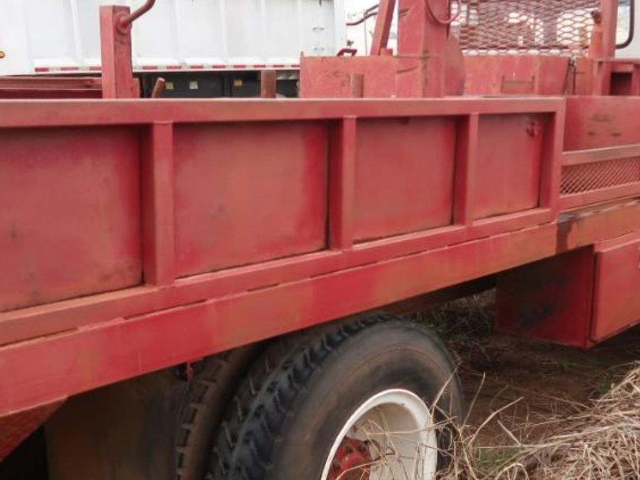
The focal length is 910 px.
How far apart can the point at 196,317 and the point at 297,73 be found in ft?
41.4

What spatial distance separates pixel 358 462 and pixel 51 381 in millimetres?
1327

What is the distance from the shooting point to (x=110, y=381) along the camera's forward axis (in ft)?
7.01

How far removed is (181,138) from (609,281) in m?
2.52

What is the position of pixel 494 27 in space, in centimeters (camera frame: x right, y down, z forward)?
(102, -124, 534)

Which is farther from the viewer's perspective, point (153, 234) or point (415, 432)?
point (415, 432)

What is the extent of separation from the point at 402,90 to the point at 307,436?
1.65 m

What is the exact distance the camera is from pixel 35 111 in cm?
193

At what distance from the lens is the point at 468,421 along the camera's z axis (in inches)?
178

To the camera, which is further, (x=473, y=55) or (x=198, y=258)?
(x=473, y=55)

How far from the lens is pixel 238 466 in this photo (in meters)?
2.60

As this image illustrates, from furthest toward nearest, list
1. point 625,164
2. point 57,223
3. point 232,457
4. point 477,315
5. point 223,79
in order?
point 223,79 → point 477,315 → point 625,164 → point 232,457 → point 57,223

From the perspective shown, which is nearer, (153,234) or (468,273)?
(153,234)

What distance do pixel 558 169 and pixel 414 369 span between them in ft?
3.67

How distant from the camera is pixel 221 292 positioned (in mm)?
2363

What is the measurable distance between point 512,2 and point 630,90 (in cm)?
99

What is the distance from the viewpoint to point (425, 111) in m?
2.90

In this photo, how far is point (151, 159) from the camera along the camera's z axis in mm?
2157

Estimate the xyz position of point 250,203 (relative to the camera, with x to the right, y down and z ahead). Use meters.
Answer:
(-0.18, -0.10, 2.44)

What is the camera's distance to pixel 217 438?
2.70 m

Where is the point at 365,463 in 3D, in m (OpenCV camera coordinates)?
(0.15, 0.75, 3.04)

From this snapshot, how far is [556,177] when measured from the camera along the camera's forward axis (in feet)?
11.9

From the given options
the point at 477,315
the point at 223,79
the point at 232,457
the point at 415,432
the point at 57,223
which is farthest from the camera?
the point at 223,79
